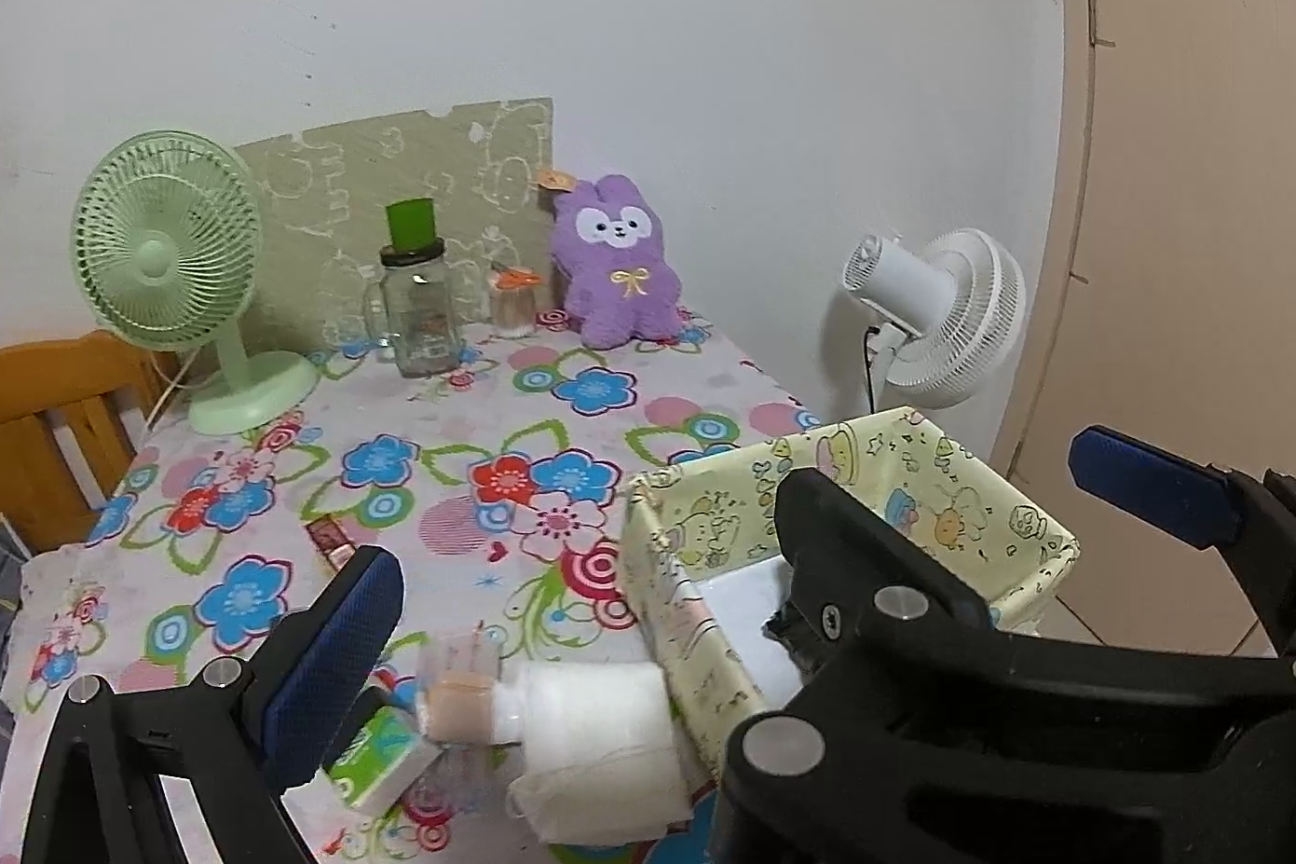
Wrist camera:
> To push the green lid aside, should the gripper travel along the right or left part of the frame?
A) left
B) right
A
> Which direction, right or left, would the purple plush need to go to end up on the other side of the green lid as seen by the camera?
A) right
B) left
B
